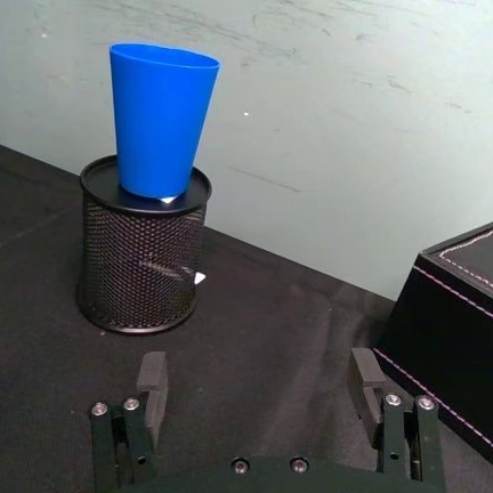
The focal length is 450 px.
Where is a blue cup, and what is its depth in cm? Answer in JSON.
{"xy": [161, 85], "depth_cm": 23.3}
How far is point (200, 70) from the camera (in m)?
0.236
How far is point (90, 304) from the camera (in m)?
0.306
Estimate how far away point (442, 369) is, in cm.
27.8
